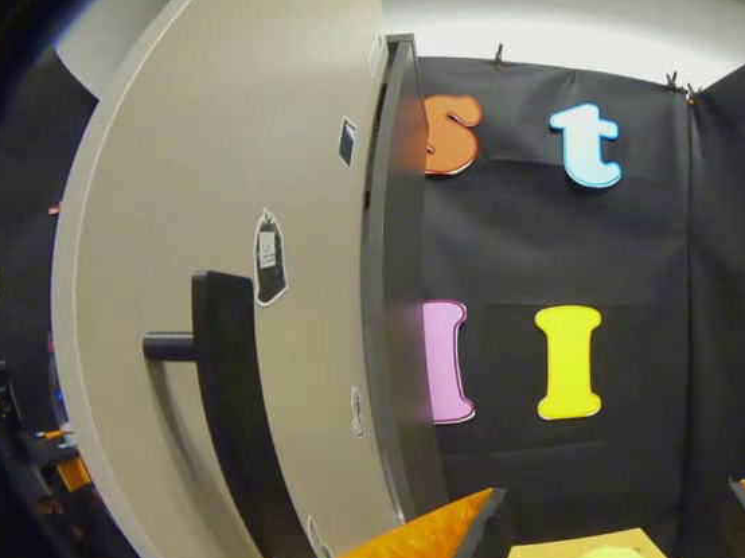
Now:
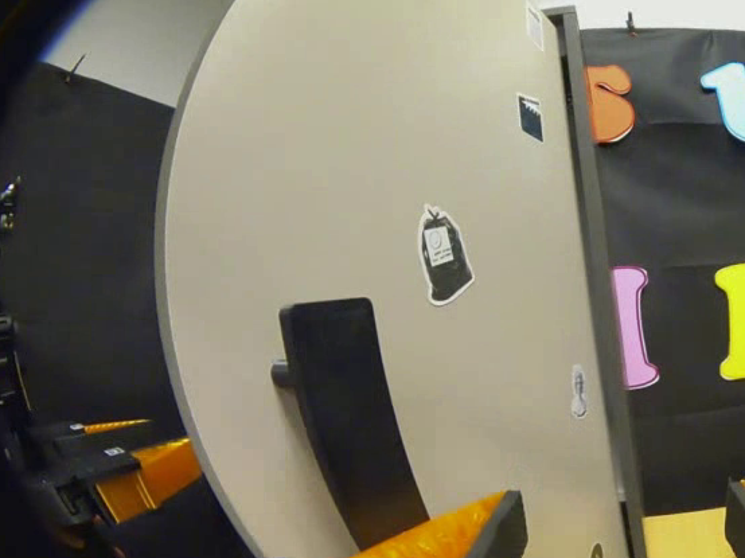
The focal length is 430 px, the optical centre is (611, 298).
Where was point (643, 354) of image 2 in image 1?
[457, 389]
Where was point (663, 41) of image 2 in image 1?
[524, 76]
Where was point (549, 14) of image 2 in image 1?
[389, 40]
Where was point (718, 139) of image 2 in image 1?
[557, 180]
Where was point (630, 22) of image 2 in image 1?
[498, 54]
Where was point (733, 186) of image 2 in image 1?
[567, 228]
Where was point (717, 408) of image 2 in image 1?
[537, 446]
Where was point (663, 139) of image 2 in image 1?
[502, 175]
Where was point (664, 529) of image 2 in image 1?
out of view
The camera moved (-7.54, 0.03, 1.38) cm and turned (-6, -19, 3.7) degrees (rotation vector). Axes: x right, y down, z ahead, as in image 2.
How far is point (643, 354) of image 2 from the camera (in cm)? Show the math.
Match in image 1: (457, 389)
Lens distortion: too large to triangulate
Depth by eye ~ 86.7 cm
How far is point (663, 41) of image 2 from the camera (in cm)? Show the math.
Match in image 1: (524, 76)
Lens distortion: too large to triangulate
Depth by eye ~ 83.6 cm
